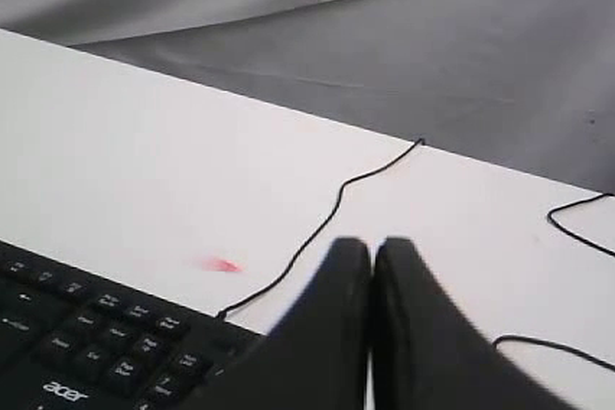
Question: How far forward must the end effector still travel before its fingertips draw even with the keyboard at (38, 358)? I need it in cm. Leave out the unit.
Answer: 19.0

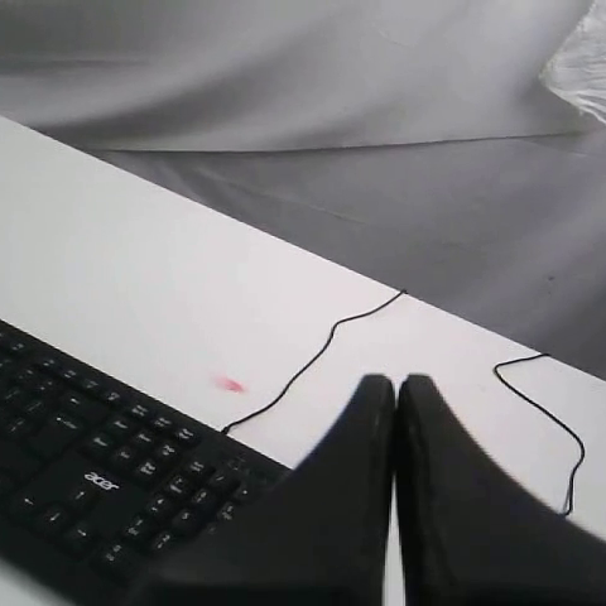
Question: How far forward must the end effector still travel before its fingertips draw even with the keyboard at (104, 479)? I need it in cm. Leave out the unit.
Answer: 22.2

